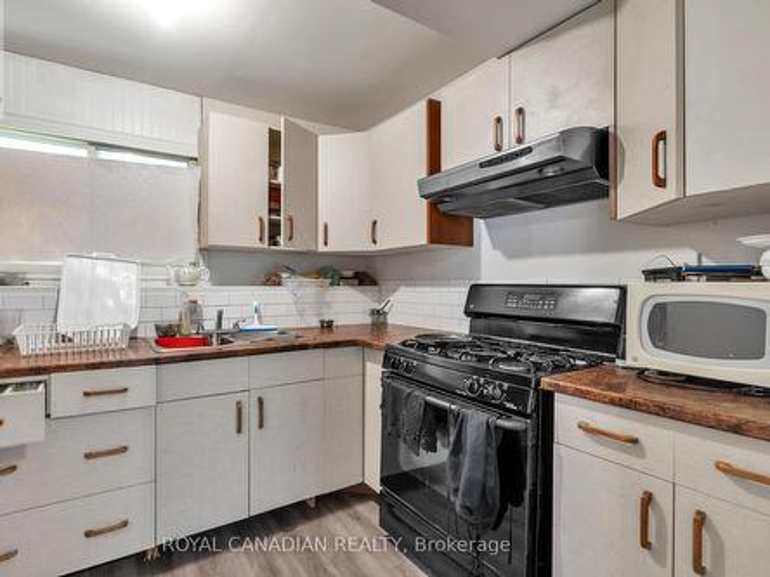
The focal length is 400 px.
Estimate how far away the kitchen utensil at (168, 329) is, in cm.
221.1
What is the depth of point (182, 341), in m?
2.070
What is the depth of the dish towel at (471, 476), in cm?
130.4
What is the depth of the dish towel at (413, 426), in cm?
163.7
